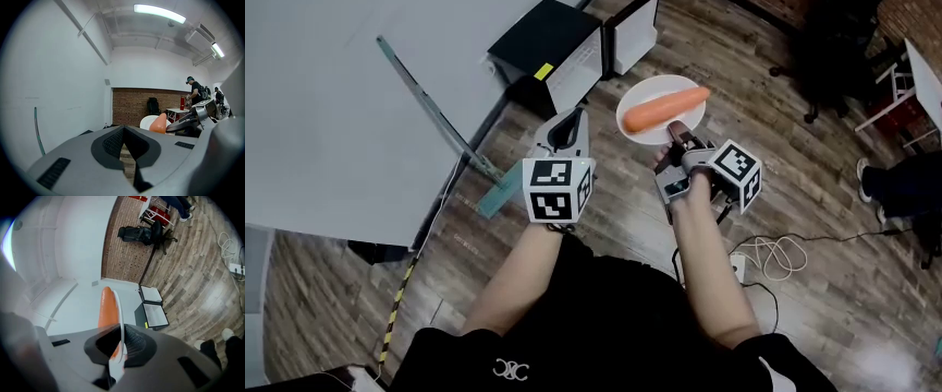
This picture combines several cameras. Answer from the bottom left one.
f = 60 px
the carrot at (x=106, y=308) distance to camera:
4.7 inches
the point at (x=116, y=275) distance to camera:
72.0 inches
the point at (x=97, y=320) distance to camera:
37.3 inches
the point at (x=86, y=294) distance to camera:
51.5 inches
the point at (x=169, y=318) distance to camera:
31.0 inches
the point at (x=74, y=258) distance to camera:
46.8 inches
